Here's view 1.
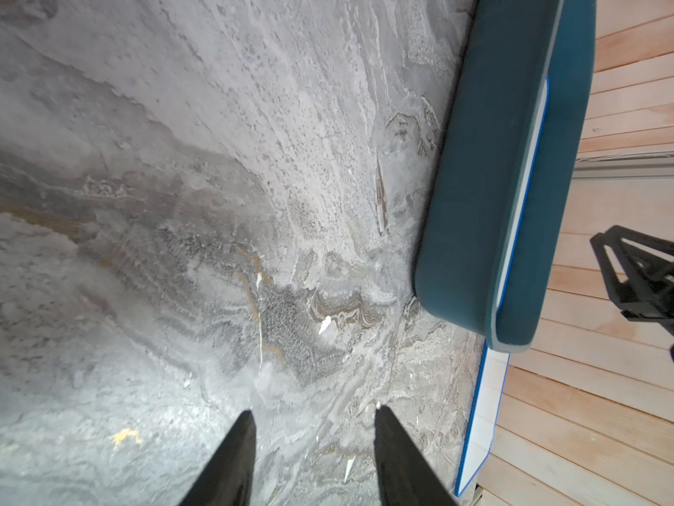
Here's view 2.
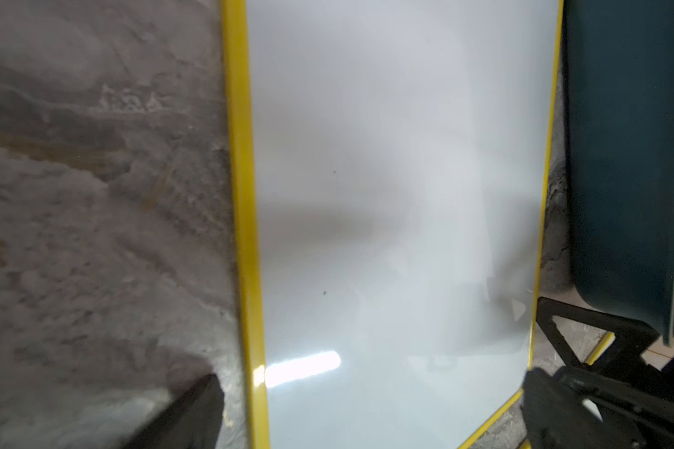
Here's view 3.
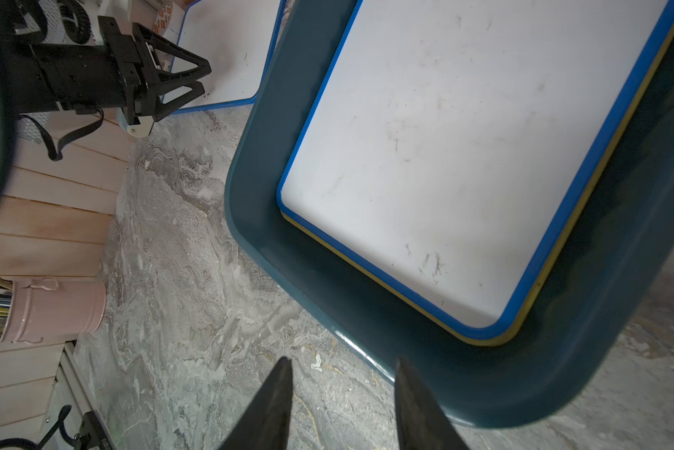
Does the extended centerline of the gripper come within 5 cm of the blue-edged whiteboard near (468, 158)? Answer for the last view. nope
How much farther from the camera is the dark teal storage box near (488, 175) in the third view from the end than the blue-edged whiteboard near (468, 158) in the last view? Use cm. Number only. 4.4
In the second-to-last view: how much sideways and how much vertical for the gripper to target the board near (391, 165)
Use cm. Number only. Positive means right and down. [+0.8, -4.6]
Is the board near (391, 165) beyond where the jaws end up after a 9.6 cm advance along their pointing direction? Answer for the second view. nope
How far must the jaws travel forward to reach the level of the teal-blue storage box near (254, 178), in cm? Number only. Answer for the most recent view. 16.3
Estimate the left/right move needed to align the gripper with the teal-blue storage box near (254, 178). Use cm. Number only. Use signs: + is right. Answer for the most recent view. -8.4
